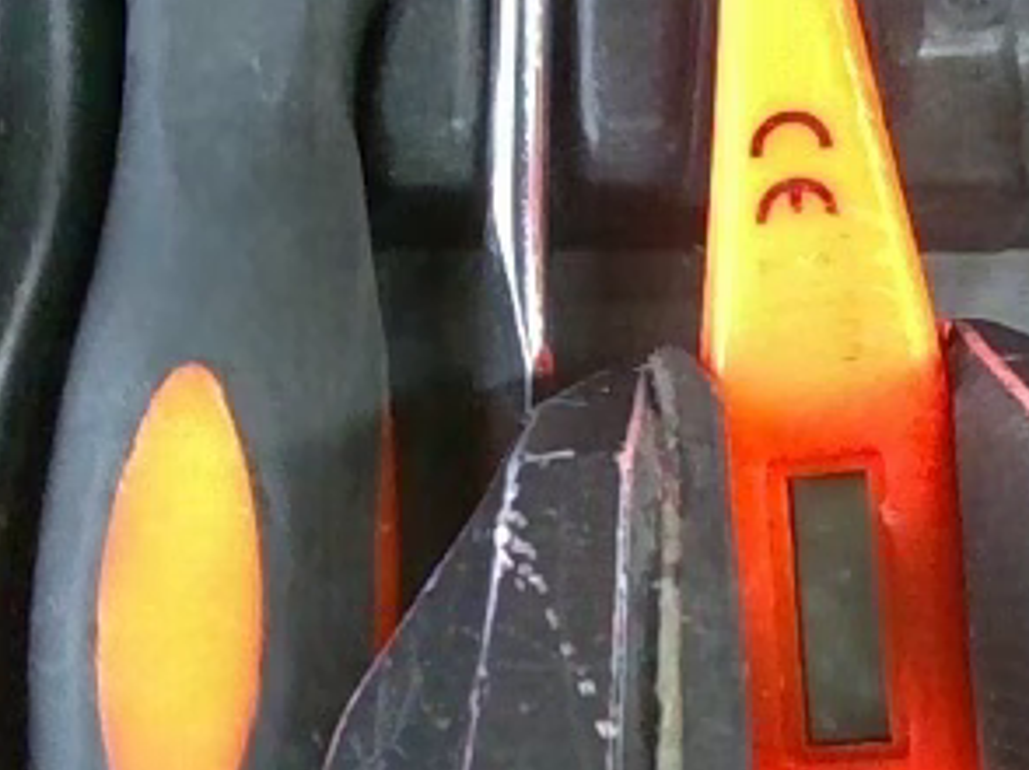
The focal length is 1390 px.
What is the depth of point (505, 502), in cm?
7.7
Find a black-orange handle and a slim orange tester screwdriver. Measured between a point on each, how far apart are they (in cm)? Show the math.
Black-orange handle: pixel (208, 540), depth: about 9.2 cm
Slim orange tester screwdriver: pixel (792, 295), depth: about 9.6 cm
Gap across the image: about 4.3 cm
Depth gap = 9.6 - 9.2 = 0.4 cm
Distance = sqrt(gap across the image^2 + depth gap^2) = sqrt(4.3^2 + 0.4^2) = 4.3 cm
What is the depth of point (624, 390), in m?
0.088
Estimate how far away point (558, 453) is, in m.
0.081
